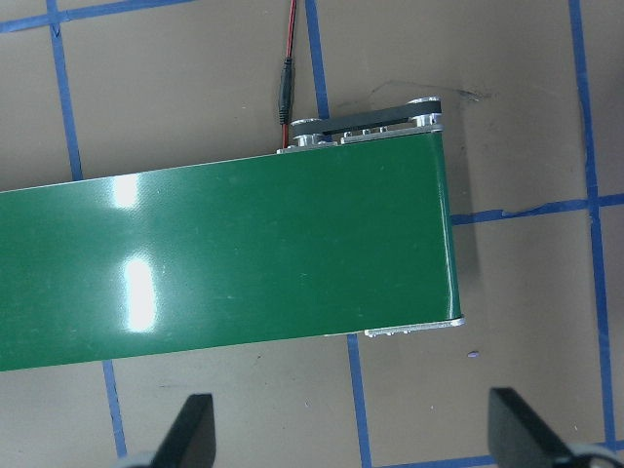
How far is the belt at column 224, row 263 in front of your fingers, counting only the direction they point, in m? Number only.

0.209

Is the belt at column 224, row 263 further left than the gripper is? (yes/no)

Yes.

